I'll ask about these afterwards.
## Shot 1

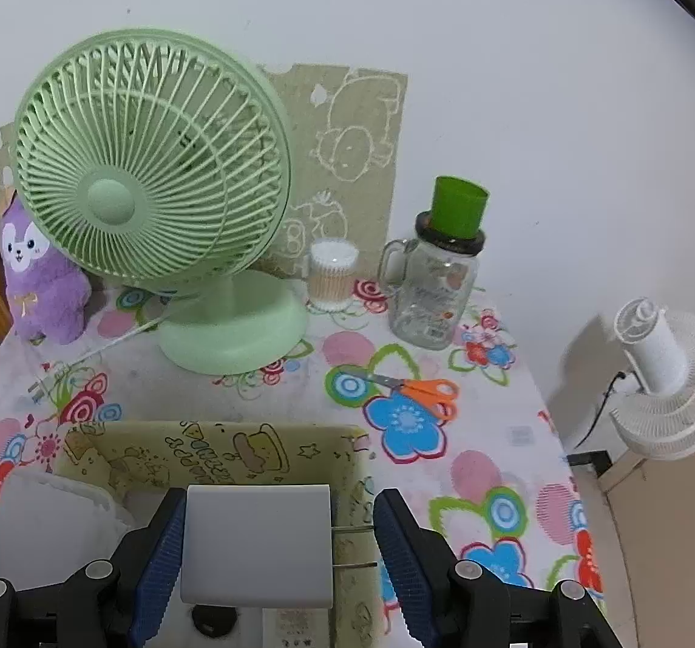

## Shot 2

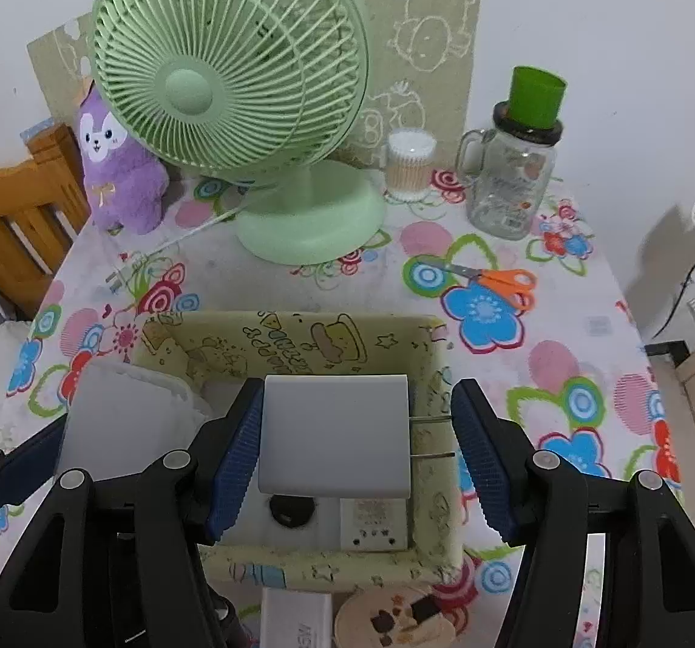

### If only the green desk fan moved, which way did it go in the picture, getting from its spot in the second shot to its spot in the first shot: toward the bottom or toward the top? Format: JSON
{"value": "toward the bottom"}

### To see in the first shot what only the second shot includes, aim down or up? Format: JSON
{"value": "down"}

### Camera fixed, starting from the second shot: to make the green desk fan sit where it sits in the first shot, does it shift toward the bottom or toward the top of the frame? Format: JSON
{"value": "toward the bottom"}

